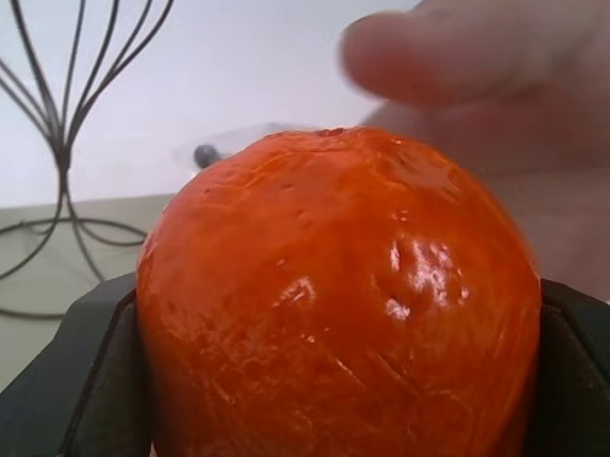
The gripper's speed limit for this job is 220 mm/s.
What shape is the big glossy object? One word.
Round
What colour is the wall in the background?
The wall is white.
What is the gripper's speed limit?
The gripper's speed limit is 220 mm/s.
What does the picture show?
A close-up of a shiny, round, orange-red object in front of the camera, with a blurry hand at the upper right and a dark wire item on the left.
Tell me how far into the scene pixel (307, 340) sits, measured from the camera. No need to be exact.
around 7 centimetres
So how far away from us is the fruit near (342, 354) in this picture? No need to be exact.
around 7 centimetres
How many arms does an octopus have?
An octopus has eight arms.
